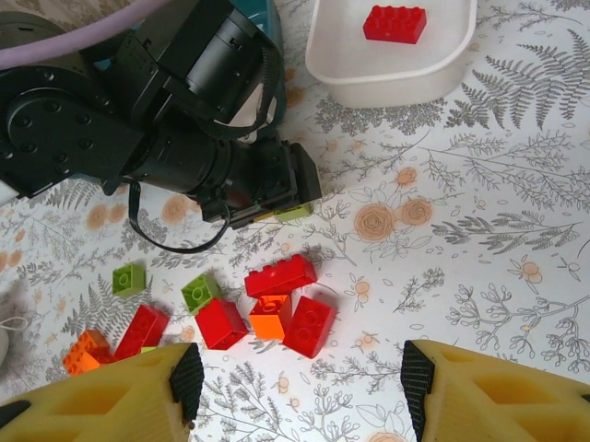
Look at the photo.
Q1. Which object, the spot at pixel column 15, row 66 or the spot at pixel column 383, row 387, has more distance to the camera?
A1. The spot at pixel column 383, row 387

Q2. checking depth order, the loose legos located at column 280, row 274 or the spot at pixel column 72, row 325 nearer the camera?
A2. The loose legos located at column 280, row 274

Q3. Is the spot at pixel column 468, row 137 nearer than 30in to the camera or not?
A3. Yes

Q4. Depth estimate for the spot at pixel column 503, row 171, please. No need to be exact.
A4. 13in

Q5. Taking 7.1in as the threshold, is the spot at pixel column 400, row 54 beyond it from the camera?
A5. Yes

